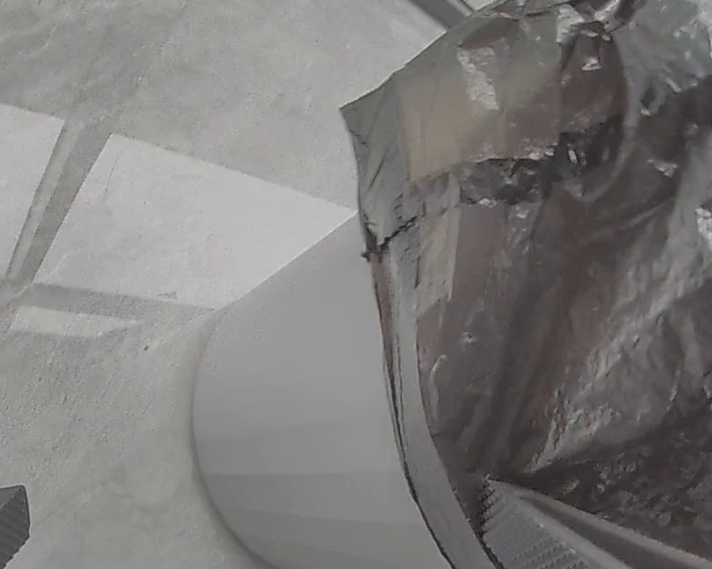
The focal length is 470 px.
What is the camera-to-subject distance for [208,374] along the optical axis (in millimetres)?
221

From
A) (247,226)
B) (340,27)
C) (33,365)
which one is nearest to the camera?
(33,365)

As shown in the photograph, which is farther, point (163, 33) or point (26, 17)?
point (163, 33)

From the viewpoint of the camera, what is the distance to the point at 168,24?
1.008ft

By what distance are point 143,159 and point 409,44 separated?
0.53 meters

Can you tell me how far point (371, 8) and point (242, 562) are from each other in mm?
657

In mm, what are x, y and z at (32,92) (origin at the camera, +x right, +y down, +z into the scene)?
(-177, -108, 210)

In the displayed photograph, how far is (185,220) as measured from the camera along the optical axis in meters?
0.27

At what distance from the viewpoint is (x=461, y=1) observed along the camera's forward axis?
849 millimetres

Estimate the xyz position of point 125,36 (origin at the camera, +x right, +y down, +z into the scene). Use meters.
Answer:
(-0.152, -0.172, 0.272)

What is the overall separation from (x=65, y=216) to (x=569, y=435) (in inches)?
9.16

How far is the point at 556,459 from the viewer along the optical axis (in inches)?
3.91

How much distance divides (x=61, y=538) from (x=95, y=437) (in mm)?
49

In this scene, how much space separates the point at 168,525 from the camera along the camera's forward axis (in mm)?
203

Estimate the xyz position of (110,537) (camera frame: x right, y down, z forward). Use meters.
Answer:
(-0.105, 0.117, 0.180)

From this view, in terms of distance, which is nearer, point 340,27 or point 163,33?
point 163,33

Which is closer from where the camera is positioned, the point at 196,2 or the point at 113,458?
the point at 113,458

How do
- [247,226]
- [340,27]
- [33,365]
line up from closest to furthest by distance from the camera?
1. [33,365]
2. [247,226]
3. [340,27]

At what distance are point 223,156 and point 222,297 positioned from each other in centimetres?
10.2

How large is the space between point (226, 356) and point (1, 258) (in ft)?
0.39

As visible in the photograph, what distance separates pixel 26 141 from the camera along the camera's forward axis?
20.2cm

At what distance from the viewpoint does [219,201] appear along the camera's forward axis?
0.949 feet

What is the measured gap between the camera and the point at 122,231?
0.761 ft
